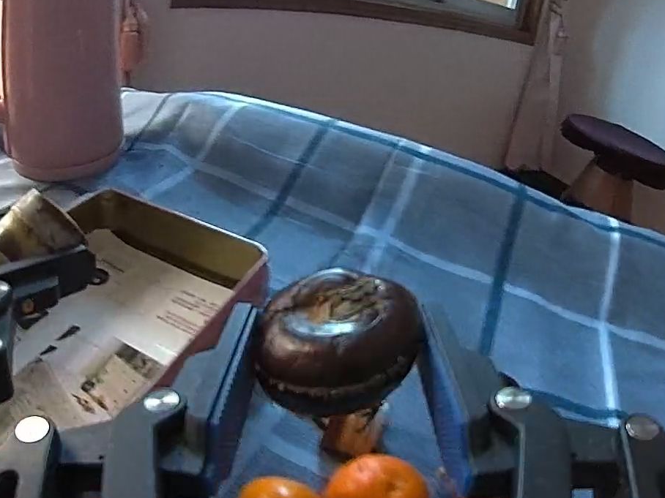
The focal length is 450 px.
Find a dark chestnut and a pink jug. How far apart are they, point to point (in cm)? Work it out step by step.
Dark chestnut: at (340, 336), depth ≈ 9.7 cm
Pink jug: at (44, 75), depth ≈ 35.6 cm
Offset in the image plane ≈ 31.9 cm
Depth offset = 35.6 − 9.7 = 25.9 cm
Total distance = √(offset in the image plane² + depth offset²) = √(31.9² + 25.9²) = 41.1 cm
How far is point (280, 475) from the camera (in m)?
0.193
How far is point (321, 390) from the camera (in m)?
0.091
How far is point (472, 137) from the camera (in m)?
2.213
